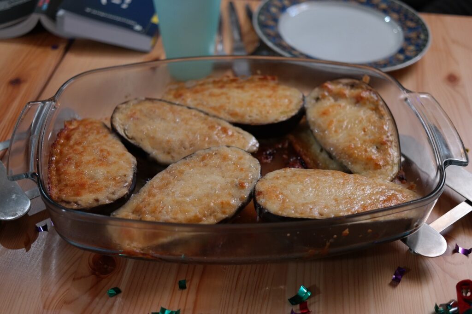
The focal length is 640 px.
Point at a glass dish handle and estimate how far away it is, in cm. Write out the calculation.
Position in the image: (26, 141)
Endpoints: (15, 180), (37, 101)
Size in the image = sqrt((37 - 15)^2 + (180 - 101)^2) = 82 px
Real size ≈ 7.0 cm
Depth = focal length * real size / size in the image = 640 * 7.0 / 82 = 54.6 cm
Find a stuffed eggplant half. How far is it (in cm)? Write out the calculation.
Position in the image: (323, 194)
Endpoints: (255, 196), (415, 193)
Size in the image = sqrt((415 - 255)^2 + (196 - 193)^2) = 160 px
Real size ≈ 13.2 cm
Depth = focal length * real size / size in the image = 640 * 13.2 / 160 = 52.8 cm
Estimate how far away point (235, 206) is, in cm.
52.3
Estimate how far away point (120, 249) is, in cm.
51.3
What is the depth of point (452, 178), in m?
0.598
